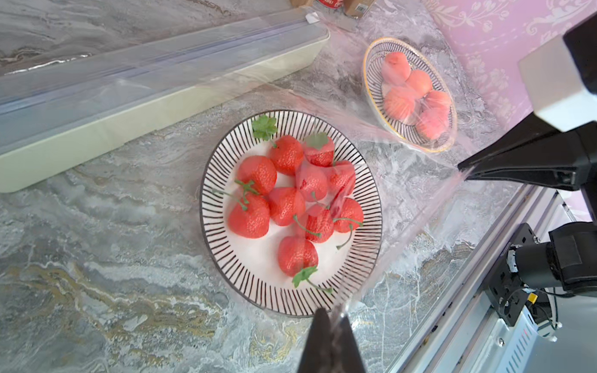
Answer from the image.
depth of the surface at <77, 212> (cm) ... 26.4
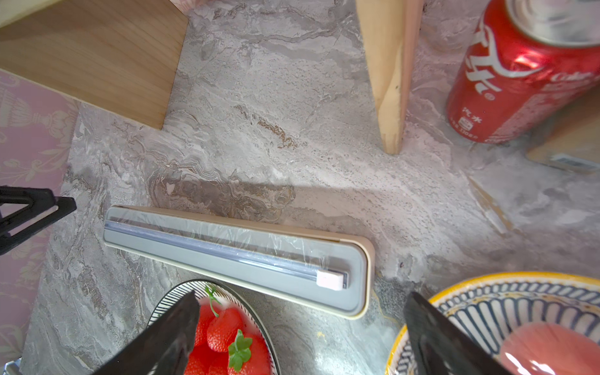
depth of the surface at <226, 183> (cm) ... 30.3
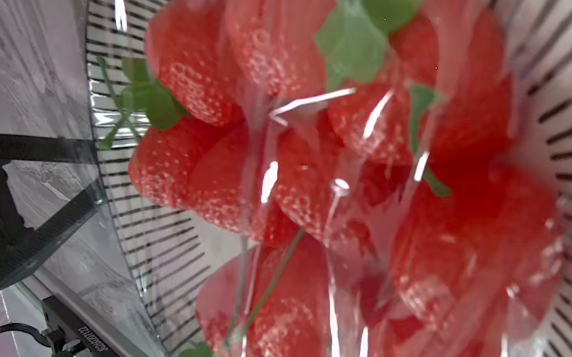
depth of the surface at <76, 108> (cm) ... 31.6
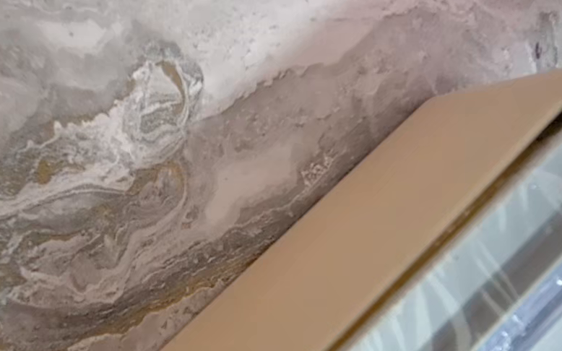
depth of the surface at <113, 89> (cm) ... 13.6
